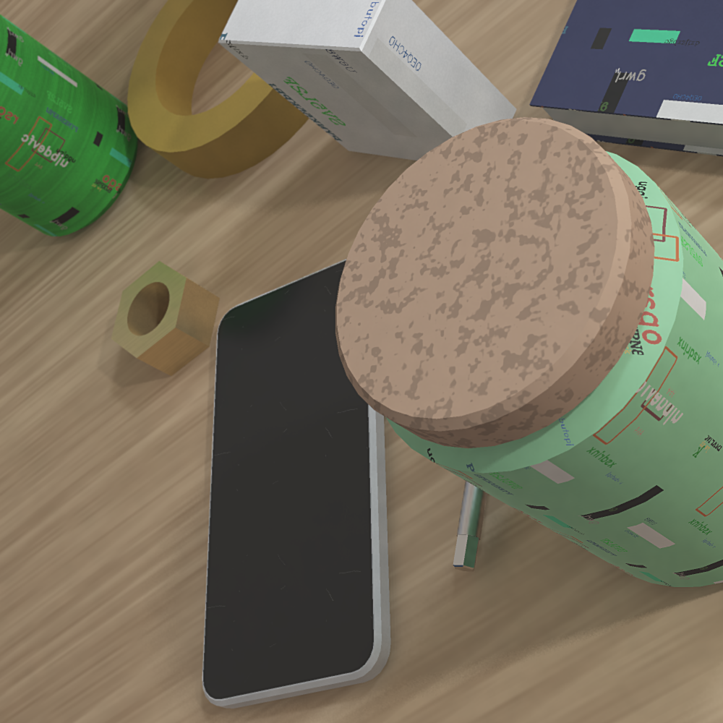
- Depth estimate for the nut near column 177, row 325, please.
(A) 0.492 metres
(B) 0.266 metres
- A
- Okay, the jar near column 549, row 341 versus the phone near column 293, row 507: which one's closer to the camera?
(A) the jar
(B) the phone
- A
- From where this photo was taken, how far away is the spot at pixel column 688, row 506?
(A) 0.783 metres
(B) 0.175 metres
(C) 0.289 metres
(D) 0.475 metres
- C
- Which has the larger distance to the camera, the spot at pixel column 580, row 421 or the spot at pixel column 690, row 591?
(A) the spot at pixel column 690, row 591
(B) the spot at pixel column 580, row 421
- A
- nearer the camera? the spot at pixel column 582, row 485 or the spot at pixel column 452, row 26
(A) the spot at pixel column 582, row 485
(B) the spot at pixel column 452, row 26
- A
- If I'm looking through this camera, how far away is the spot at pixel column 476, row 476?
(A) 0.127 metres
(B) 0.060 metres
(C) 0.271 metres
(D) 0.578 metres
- C
